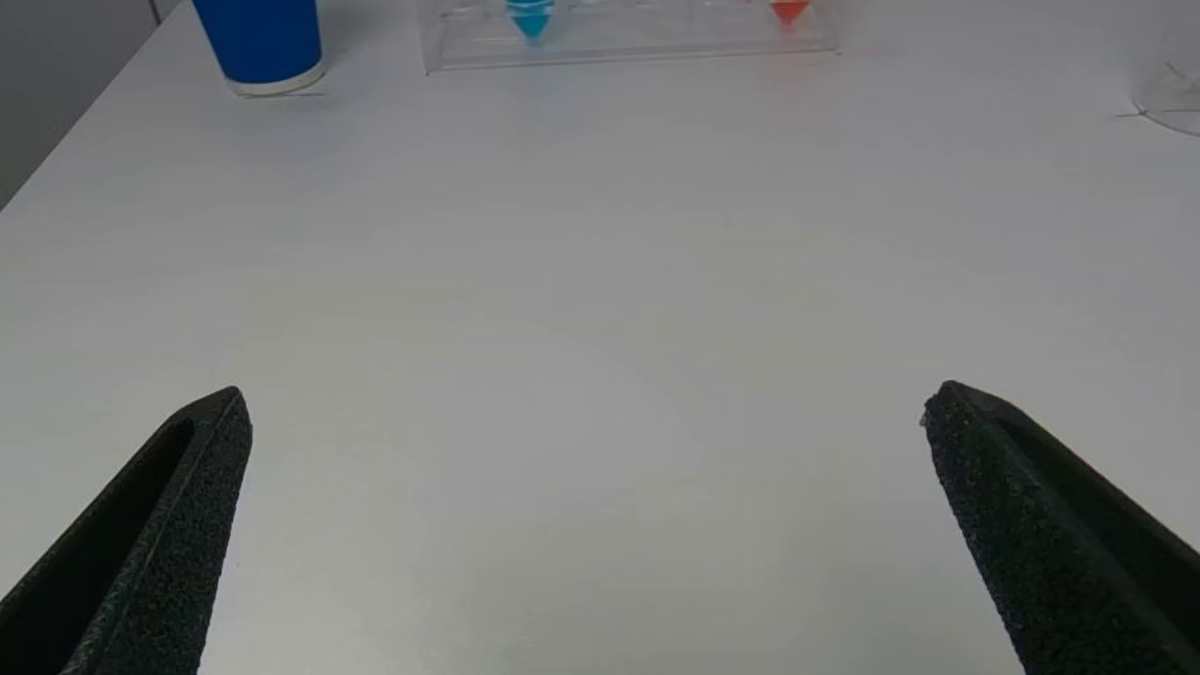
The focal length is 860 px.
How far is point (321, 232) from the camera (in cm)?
40.3
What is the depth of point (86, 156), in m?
0.47
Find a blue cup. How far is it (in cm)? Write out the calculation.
Pixel: (263, 67)
Endpoints: (206, 31), (318, 18)
Size in the image = √((318 − 206)² + (31 − 18)²) = 113 px
Real size ≈ 6.2 cm
Depth = focal length × real size / size in the image = 860 × 6.2 / 113 = 47.2 cm
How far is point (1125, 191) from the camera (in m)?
0.38
